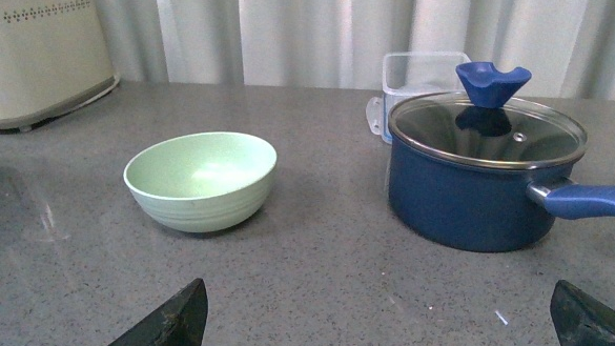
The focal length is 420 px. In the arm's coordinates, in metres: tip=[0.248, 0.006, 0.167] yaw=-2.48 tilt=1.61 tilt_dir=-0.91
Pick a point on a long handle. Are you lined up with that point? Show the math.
Long handle: pixel (610, 207)
Going straight down, the gripper lands: below the picture
Gap right in the picture ≈ 0.160 m
Gap up in the picture ≈ 0.148 m
Picture right, in the arm's axes = (cos(yaw), sin(yaw)) = (cos(-2.48), sin(-2.48)) = (-0.789, -0.614)
Picture up, in the arm's axes = (-sin(yaw), cos(yaw)) = (0.614, -0.789)
Move = gap right · picture right + gap up · picture up = 0.160 · (-0.789, -0.614) + 0.148 · (0.614, -0.789) = (-0.035, -0.215) m
Goal = tip + move = (0.248, 0.006) + (-0.035, -0.215) = (0.213, -0.209) m
Distance to move = √((-0.035)² + (-0.215)²) = 0.218 m
Lined up (within 0.02 m)? 0.218 ≥ 0.02, so no
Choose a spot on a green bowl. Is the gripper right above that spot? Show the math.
Green bowl: pixel (201, 179)
Going straight down, the gripper lands: below the picture
Gap right in the picture ≈ -0.153 m
Gap up in the picture ≈ 0.317 m
Picture right, in the arm's axes = (cos(yaw), sin(yaw)) = (cos(-2.48), sin(-2.48)) = (-0.789, -0.614)
Picture up, in the arm's axes = (-sin(yaw), cos(yaw)) = (0.614, -0.789)
Move = gap right · picture right + gap up · picture up = -0.153 · (-0.789, -0.614) + 0.317 · (0.614, -0.789) = (0.315, -0.156) m
Goal = tip + move = (0.248, 0.006) + (0.315, -0.156) = (0.563, -0.150) m
Distance to move = √(0.315² + (-0.156)²) = 0.352 m
Lined up (within 0.02 m)? 0.352 ≥ 0.02, so no
